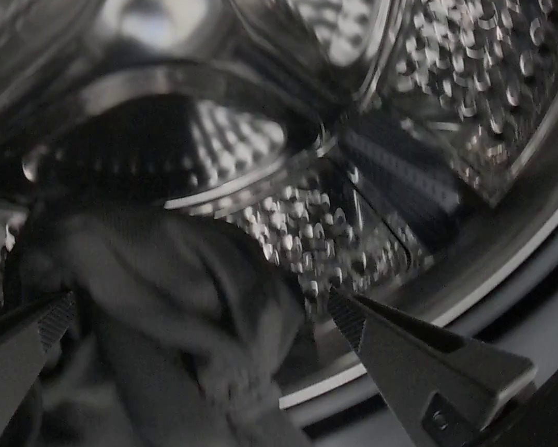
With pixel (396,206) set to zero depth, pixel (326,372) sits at -9 centimetres.
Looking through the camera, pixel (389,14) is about 21 centimetres away.
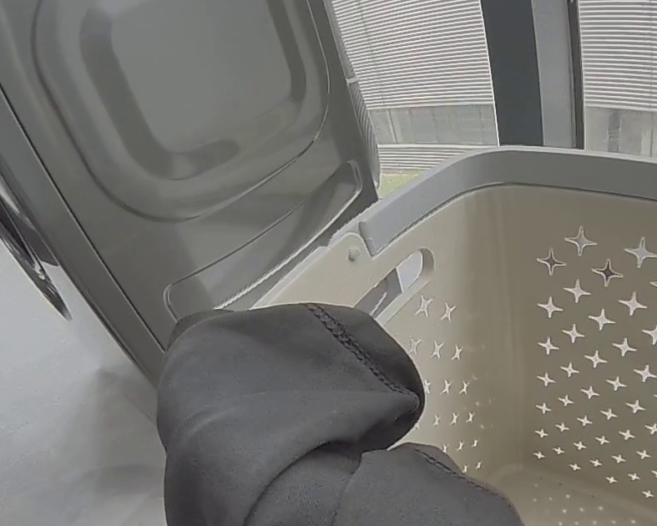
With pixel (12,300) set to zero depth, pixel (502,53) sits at -104 centimetres.
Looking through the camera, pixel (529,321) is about 31 centimetres away.
